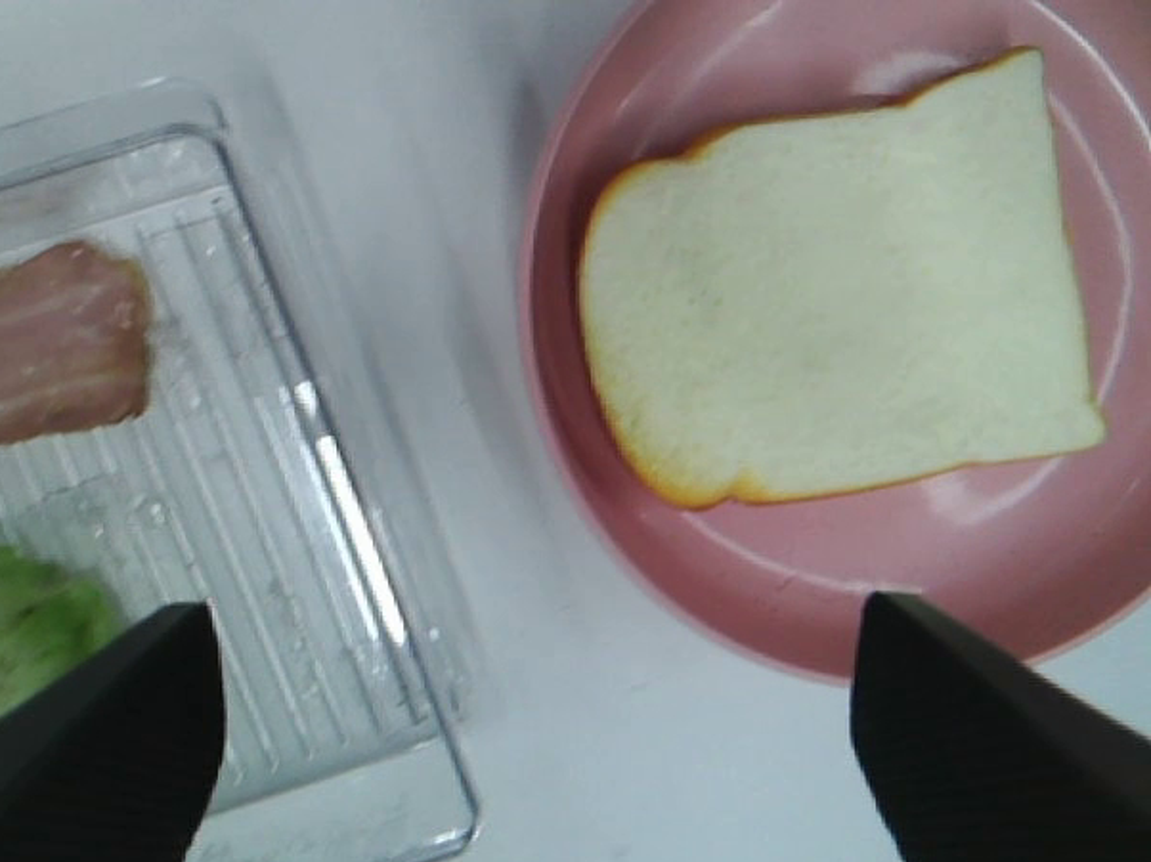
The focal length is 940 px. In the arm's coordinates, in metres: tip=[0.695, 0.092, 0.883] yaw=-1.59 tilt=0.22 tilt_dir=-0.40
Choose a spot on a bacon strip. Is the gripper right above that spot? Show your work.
Bacon strip: at (35, 343)
Going straight down, the gripper lands at: (481, 444)
Error right in the image: about -0.119 m
Error up in the image: about 0.028 m
Image right, in the arm's axes = (cos(yaw), sin(yaw)) = (cos(-1.59), sin(-1.59)) = (-0.019, -1.000)
Image up, in the arm's axes = (-sin(yaw), cos(yaw)) = (1.000, -0.019)
Move = error right * image right + error up * image up = -0.119 * (-0.019, -1.000) + 0.028 * (1.000, -0.019) = (0.030, 0.118) m
New position = tip + move = (0.695, 0.092) + (0.030, 0.118) = (0.725, 0.210) m
Distance to move = sqrt(0.030^2 + 0.118^2) = 0.122 m
Lined up (within 0.02 m)? 0.122 >= 0.02, so no
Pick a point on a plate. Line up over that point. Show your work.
Plate: at (1029, 549)
Going straight down, the gripper lands at: (481, 444)
Error right in the image: about 0.160 m
Error up in the image: about -0.029 m
Image right, in the arm's axes = (cos(yaw), sin(yaw)) = (cos(-1.59), sin(-1.59)) = (-0.019, -1.000)
Image up, in the arm's axes = (-sin(yaw), cos(yaw)) = (1.000, -0.019)
Move = error right * image right + error up * image up = 0.160 * (-0.019, -1.000) + (-0.029) * (1.000, -0.019) = (-0.032, -0.159) m
New position = tip + move = (0.695, 0.092) + (-0.032, -0.159) = (0.663, -0.067) m
Distance to move = sqrt((-0.032)^2 + (-0.159)^2) = 0.162 m
Lined up before moving (within 0.02 m)? 0.162 >= 0.02, so no
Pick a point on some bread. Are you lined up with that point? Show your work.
Bread: at (830, 304)
Going straight down, the gripper lands at: (481, 444)
Error right in the image: about 0.089 m
Error up in the image: about 0.042 m
Image right, in the arm's axes = (cos(yaw), sin(yaw)) = (cos(-1.59), sin(-1.59)) = (-0.019, -1.000)
Image up, in the arm's axes = (-sin(yaw), cos(yaw)) = (1.000, -0.019)
Move = error right * image right + error up * image up = 0.089 * (-0.019, -1.000) + 0.042 * (1.000, -0.019) = (0.040, -0.090) m
New position = tip + move = (0.695, 0.092) + (0.040, -0.090) = (0.735, 0.002) m
Distance to move = sqrt(0.040^2 + (-0.090)^2) = 0.098 m
Lined up (within 0.02 m)? 0.098 >= 0.02, so no
